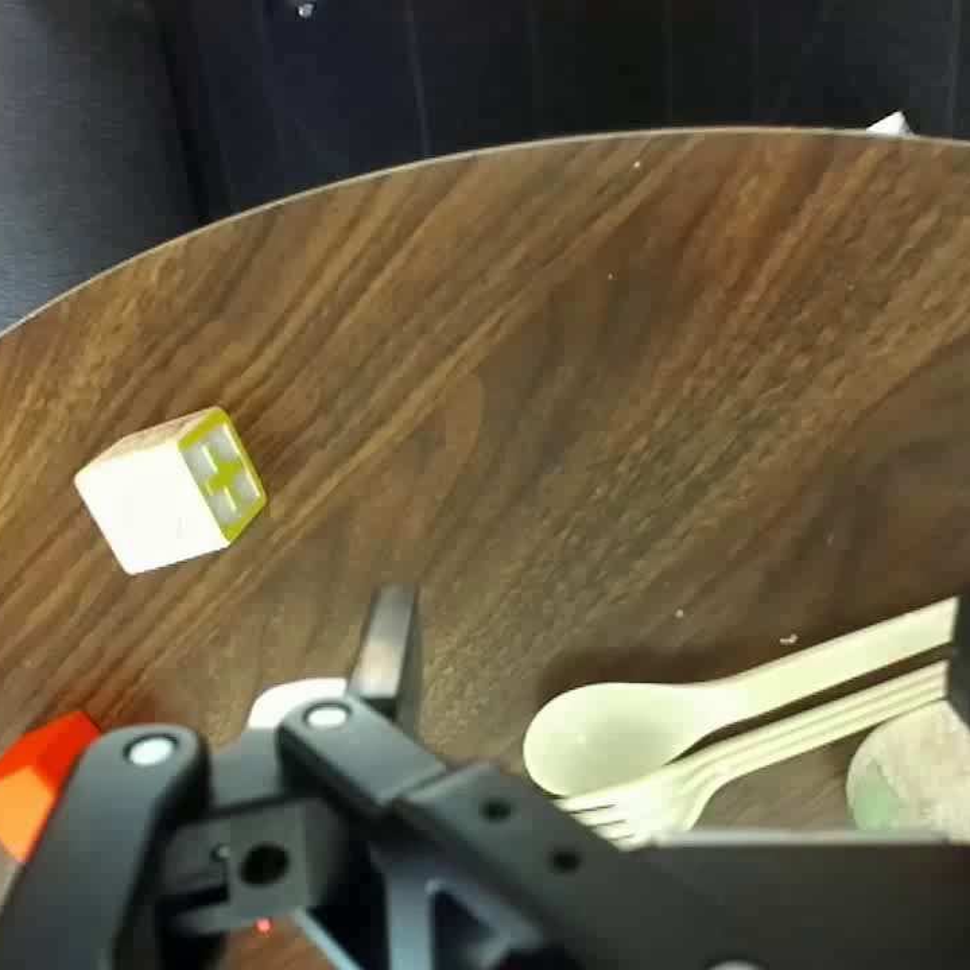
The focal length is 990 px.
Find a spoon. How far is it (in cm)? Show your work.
Position in the image: (610, 729)
Opposite edges: (524, 754), (907, 658)
Span in the image = sqrt((907 - 524)**2 + (754 - 658)**2) = 395 px
Actual span ~ 10.8 cm
Distance from the camera = focal length * actual span / span in the image = 990 * 10.8 / 395 = 27.1 cm
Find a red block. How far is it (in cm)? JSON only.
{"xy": [11, 796], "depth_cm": 29.7}
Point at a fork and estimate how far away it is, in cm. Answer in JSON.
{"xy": [652, 806], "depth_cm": 27.6}
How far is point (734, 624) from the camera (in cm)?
27.0
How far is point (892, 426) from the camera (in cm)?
24.2
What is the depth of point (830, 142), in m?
0.219
